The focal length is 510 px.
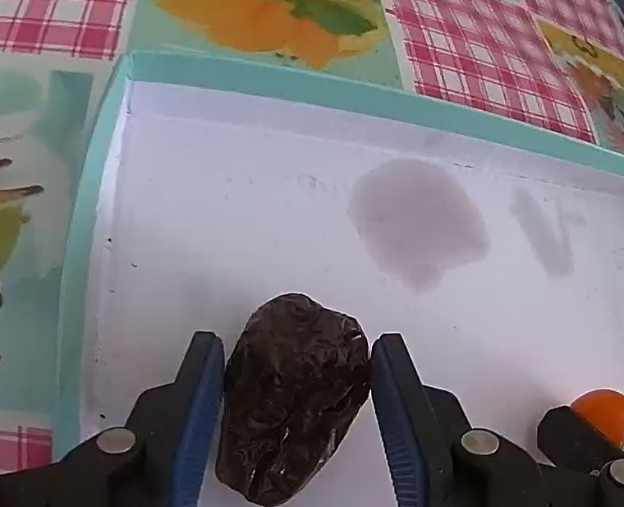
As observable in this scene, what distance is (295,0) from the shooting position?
207 mm

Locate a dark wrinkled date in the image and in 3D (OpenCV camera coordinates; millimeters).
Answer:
[293,412], at (-4, 39, 120)

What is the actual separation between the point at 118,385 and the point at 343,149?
0.369 ft

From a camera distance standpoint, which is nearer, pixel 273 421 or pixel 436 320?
pixel 273 421

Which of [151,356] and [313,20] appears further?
[313,20]

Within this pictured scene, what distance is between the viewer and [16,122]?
0.146m

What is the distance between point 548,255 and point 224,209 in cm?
14.2

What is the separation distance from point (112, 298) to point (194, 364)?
0.159 feet

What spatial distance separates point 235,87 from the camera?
15.3 cm

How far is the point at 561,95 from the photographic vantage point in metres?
0.254

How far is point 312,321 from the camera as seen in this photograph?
128 mm

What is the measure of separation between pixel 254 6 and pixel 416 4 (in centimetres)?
9.6

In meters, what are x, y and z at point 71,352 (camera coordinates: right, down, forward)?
(-0.056, 0.024, 0.107)

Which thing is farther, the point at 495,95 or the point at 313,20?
the point at 495,95

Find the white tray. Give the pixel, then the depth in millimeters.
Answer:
[447, 145], 192 millimeters

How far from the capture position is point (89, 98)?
0.157 metres

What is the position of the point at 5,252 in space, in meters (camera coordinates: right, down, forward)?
(-0.095, 0.001, 0.136)

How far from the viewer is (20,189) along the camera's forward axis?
0.468 ft

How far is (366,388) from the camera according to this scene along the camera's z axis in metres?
0.126
